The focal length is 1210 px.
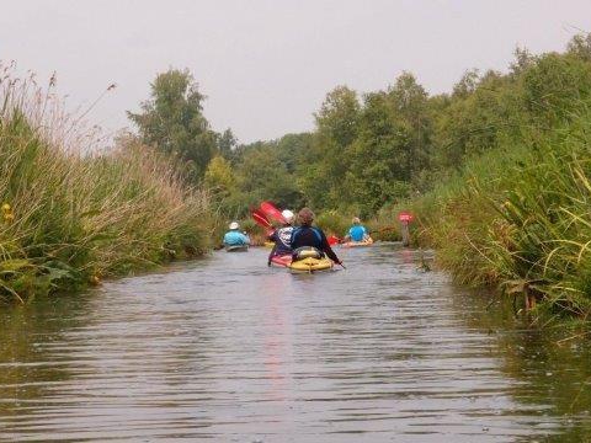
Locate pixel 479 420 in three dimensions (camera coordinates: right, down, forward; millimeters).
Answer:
(923, 997, 6060)

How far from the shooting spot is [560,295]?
9.49m

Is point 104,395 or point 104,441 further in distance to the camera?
point 104,395

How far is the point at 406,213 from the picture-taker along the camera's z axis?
133 feet

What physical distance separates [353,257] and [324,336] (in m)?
19.2

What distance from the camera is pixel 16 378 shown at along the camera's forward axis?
801cm

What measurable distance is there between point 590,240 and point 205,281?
1286 centimetres

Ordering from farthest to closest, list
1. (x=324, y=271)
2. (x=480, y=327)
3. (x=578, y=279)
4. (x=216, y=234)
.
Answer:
(x=216, y=234) → (x=324, y=271) → (x=480, y=327) → (x=578, y=279)

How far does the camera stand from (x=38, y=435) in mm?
5853

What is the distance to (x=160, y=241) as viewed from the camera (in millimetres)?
27538

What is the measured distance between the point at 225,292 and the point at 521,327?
288 inches

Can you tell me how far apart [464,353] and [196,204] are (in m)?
26.3

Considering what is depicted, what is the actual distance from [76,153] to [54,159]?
52.7 inches

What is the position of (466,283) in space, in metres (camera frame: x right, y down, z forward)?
(2.24, 0.82, 15.88)

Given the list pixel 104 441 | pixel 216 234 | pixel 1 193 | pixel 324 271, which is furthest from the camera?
pixel 216 234

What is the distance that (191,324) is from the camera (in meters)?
12.1

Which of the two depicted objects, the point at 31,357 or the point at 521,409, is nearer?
the point at 521,409

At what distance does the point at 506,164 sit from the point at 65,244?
6114 millimetres

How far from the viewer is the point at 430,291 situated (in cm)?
1582

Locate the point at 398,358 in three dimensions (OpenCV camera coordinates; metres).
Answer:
(0.74, 0.99, 8.71)

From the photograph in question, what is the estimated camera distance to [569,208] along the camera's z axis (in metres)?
9.63

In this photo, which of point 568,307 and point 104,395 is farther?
point 568,307

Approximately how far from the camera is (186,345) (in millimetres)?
10014
